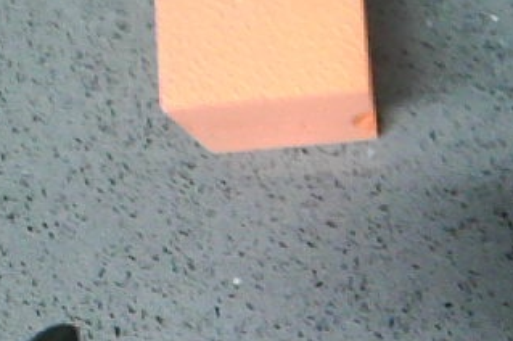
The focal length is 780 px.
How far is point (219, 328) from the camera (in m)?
0.271
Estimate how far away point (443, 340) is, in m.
0.265
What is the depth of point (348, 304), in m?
0.270
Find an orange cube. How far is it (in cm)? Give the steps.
Position in the image: (262, 31)
Edge pixels: (157, 36), (364, 14)
Span in the image = sqrt((364 - 157)^2 + (36 - 14)^2) = 208 px
Actual span ≈ 6.0 cm
Distance from the camera = focal length * actual span / span in the image = 780 * 6.0 / 208 = 22.5 cm
